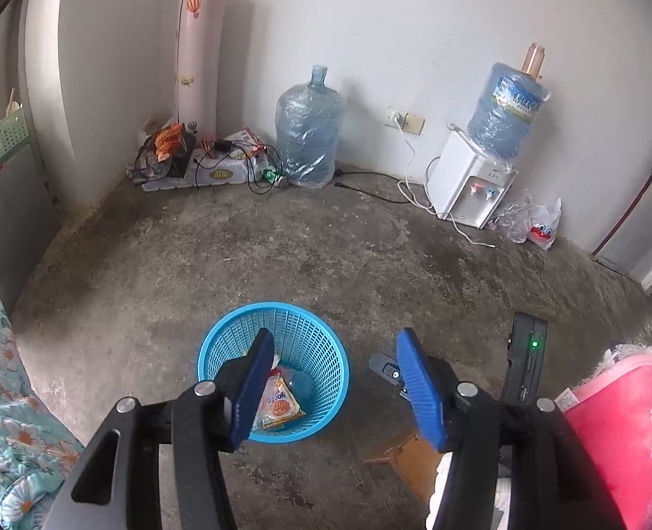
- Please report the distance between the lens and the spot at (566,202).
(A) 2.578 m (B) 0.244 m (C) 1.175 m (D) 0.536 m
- (C)
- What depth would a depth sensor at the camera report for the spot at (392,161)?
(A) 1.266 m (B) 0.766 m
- (A)
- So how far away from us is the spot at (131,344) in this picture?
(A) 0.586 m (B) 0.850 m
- (A)
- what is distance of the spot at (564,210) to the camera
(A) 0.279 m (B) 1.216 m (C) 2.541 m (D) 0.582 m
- (B)
